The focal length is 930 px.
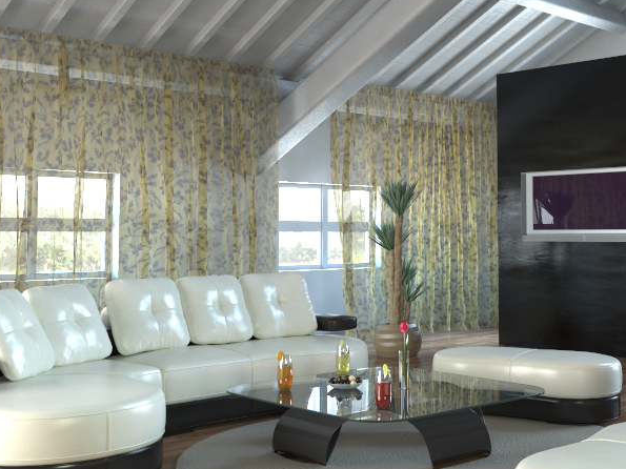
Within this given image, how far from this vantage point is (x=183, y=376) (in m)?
5.06

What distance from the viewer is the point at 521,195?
28.2 feet

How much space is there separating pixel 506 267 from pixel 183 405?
4.51 meters

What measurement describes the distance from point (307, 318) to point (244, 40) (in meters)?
3.02

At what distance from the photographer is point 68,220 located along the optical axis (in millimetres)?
12252

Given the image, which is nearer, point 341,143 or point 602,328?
point 602,328

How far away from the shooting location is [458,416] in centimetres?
421

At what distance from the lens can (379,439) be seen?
480 cm

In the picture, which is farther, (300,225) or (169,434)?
(300,225)

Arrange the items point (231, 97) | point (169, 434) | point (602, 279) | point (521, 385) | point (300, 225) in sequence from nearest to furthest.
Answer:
point (521, 385) < point (169, 434) < point (602, 279) < point (300, 225) < point (231, 97)

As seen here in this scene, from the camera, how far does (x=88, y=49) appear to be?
11987mm

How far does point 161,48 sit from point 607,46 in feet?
15.9

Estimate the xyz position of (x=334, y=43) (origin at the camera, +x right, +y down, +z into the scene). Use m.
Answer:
(0.19, -1.76, 8.54)

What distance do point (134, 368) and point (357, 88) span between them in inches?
166

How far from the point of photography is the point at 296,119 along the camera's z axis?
8.64 meters

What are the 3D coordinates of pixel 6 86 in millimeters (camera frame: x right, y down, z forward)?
(-3594, -1751, 11249)

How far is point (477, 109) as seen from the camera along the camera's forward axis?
57.0ft

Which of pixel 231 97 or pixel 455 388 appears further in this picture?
pixel 231 97

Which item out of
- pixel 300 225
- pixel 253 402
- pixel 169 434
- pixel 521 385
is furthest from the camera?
pixel 300 225

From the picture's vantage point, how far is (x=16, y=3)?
6908 millimetres

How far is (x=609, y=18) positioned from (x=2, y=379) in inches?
282

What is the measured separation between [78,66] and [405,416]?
944 centimetres

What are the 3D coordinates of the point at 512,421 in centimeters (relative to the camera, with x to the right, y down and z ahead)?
(111, 104, 518)
